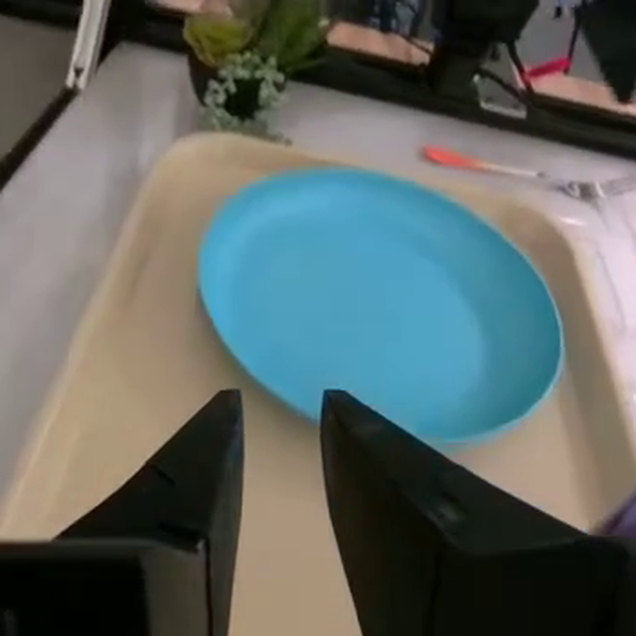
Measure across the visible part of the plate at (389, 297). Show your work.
Actual span ≈ 25.3 cm
Edges: (199, 265), (560, 340)
Span in the image = √((560 - 199)² + (340 - 265)²) = 369 px
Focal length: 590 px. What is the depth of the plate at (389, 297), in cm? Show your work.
Depth = focal length · actual span / span in the image = 590 · 25.3 / 369 = 40.5 cm
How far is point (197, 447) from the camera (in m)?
0.08
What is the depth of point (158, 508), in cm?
6.4
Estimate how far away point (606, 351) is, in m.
0.41
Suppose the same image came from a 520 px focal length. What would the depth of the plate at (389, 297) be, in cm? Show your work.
Depth = focal length · actual span / span in the image = 520 · 25.3 / 369 = 35.7 cm
